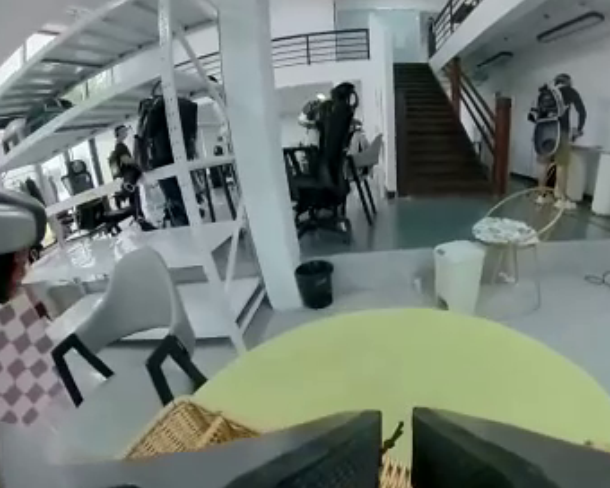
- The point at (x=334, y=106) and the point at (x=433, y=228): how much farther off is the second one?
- 29cm.
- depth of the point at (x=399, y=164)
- 326cm.
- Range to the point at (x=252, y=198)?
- 170cm.
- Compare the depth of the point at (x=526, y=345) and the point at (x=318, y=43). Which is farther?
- The point at (x=318, y=43).
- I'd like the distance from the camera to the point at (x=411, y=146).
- 376cm.
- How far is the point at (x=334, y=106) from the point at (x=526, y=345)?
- 188cm.
